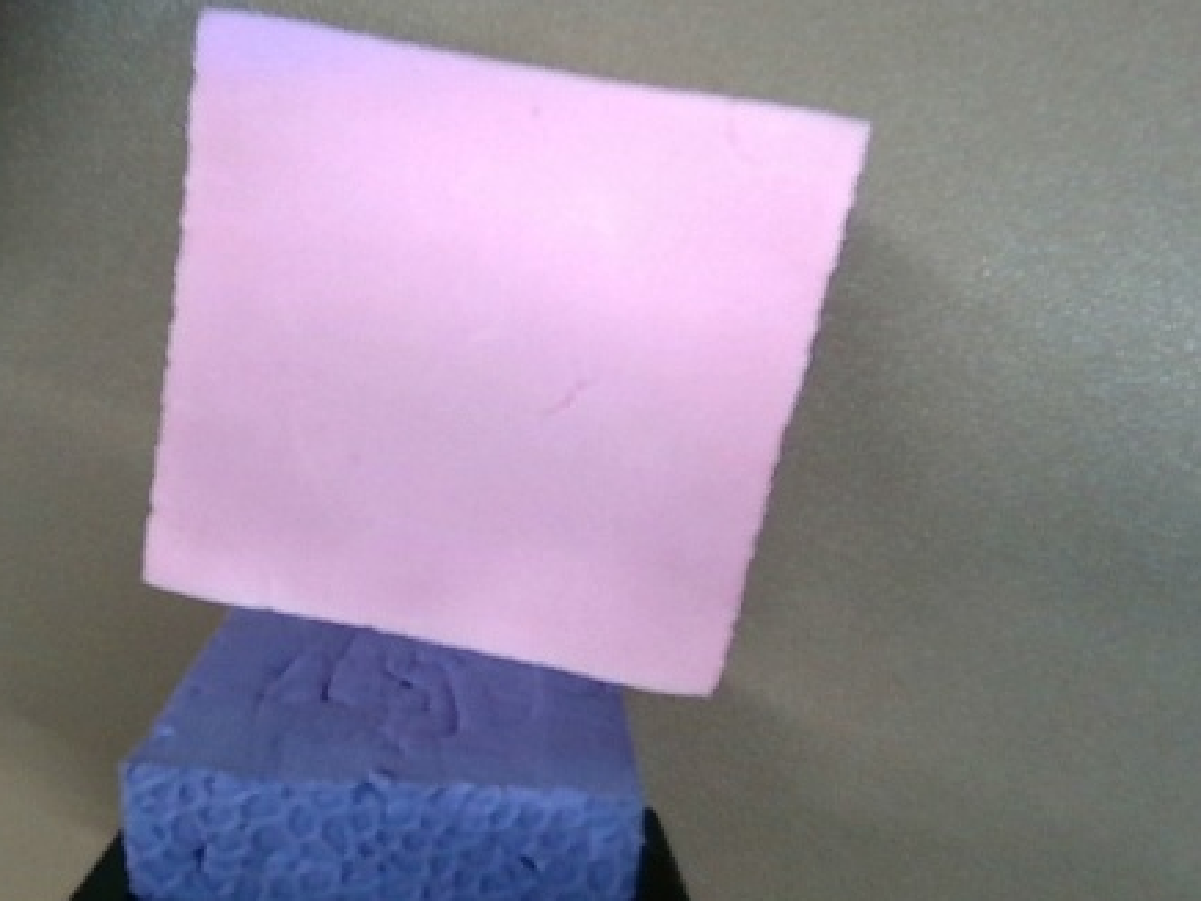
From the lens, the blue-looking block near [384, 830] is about 12 cm away.
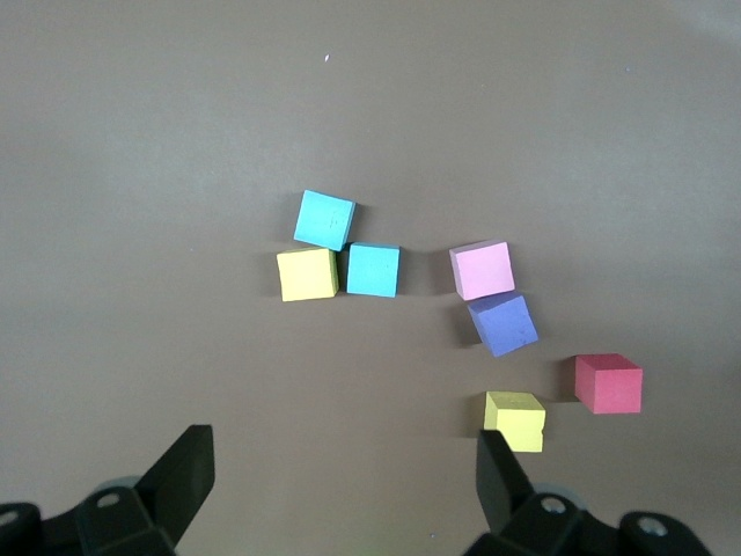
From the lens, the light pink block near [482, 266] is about 55 cm away.
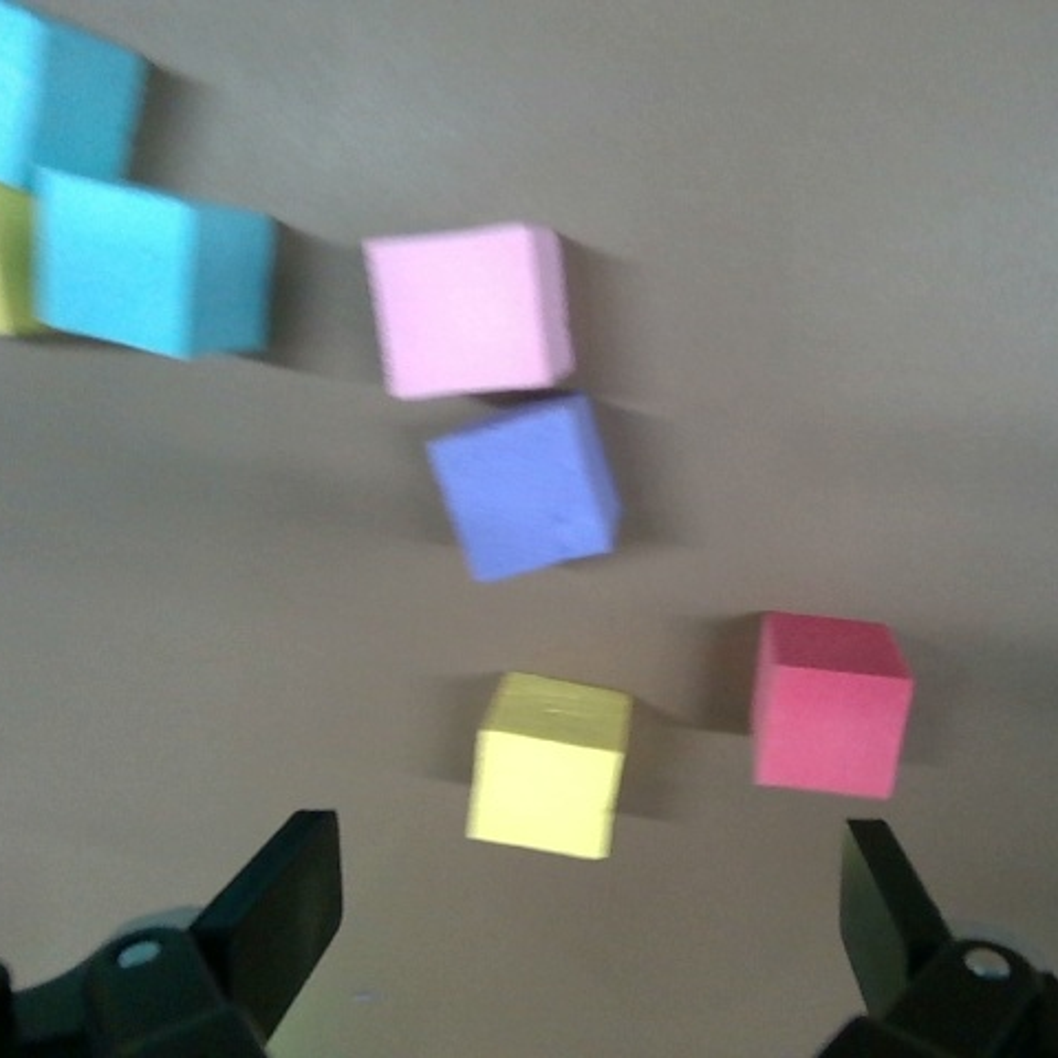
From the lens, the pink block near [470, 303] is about 33 cm away.
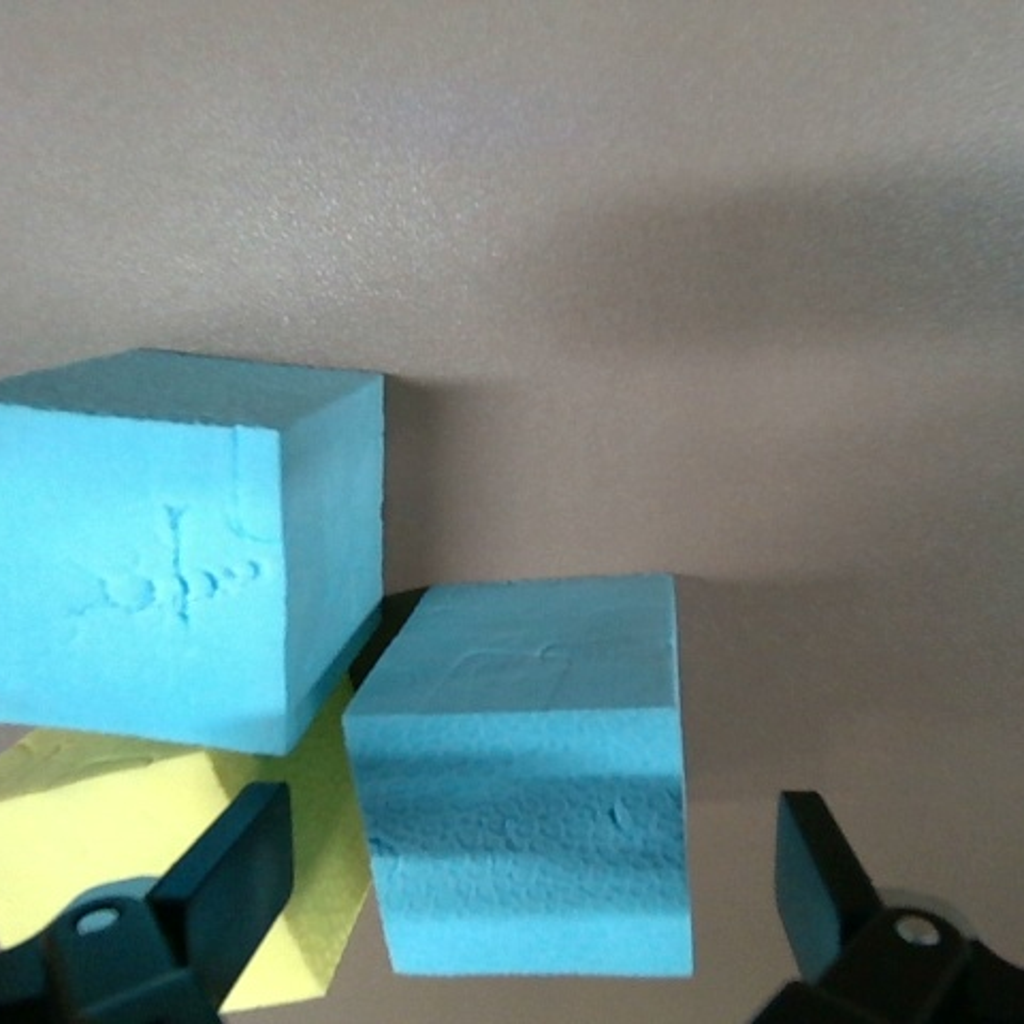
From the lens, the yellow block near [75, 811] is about 16 cm away.
